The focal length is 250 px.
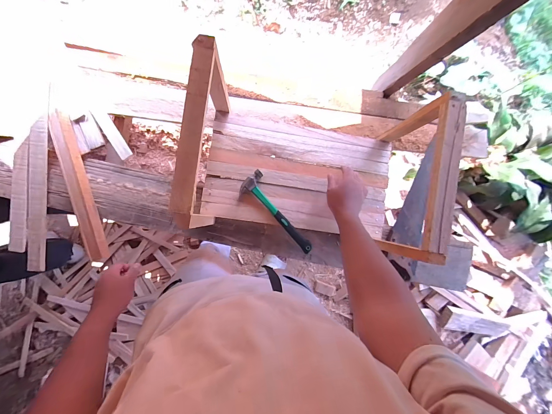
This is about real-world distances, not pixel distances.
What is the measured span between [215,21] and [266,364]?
2327 millimetres

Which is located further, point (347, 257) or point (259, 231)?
point (259, 231)

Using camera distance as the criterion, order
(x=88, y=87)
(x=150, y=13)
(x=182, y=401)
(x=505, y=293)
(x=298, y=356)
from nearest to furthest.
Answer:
(x=182, y=401) → (x=298, y=356) → (x=88, y=87) → (x=505, y=293) → (x=150, y=13)

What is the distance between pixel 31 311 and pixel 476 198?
7.610 ft

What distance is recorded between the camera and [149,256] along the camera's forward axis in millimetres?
1306

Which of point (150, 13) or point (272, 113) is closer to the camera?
point (272, 113)

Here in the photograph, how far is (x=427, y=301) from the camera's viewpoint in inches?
53.08

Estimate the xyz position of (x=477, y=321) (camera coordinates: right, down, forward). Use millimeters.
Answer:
(1050, 596, 1324)

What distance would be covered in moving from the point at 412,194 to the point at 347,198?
0.298 m

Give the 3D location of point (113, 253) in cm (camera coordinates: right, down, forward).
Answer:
(-81.9, 23.7, 128.4)

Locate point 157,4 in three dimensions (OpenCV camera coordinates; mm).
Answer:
(-835, -1425, 1789)

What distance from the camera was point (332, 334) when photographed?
1.063ft

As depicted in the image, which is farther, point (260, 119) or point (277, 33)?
point (277, 33)

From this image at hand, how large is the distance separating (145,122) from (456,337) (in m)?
1.874

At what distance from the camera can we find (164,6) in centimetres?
179.5

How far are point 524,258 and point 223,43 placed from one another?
2.422 m

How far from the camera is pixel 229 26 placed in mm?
1969

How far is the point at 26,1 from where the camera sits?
1.587 m

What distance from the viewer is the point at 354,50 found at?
2.164 m

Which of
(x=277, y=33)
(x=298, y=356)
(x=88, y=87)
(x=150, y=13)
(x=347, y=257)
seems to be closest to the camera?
(x=298, y=356)

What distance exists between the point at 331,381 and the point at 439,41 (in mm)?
691

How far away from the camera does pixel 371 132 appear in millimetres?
788

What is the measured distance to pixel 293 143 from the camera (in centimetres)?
72.5
